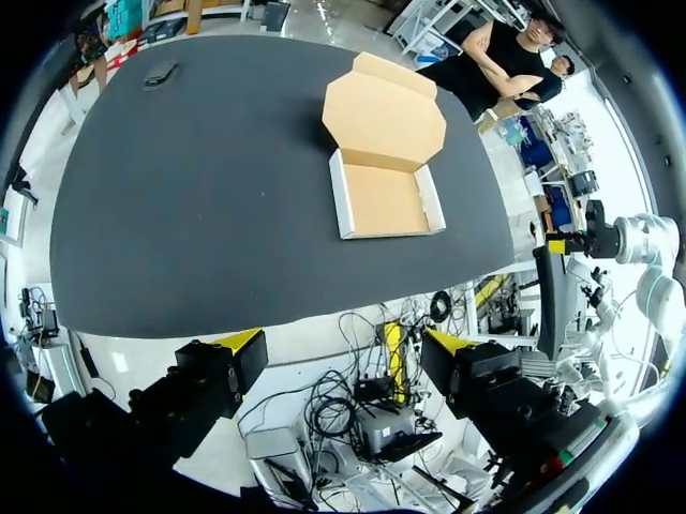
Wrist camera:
Seen from the camera, point (355, 363) lies at a depth of 39.3 inches.
The real-world distance between point (471, 146) and point (333, 153) is approximately 20.6 inches.
The 3D distance between point (309, 59) and point (336, 127) comes to 12.1 inches.
In the comparison between point (333, 153) and point (476, 154), the closer to the camera is point (333, 153).
Measured from the camera, point (471, 146) is 23.9 inches away.
Between point (336, 127) and point (451, 397), the lens is nearest to point (451, 397).
Along the camera's viewing axis, point (309, 59) is 15.9 inches out.
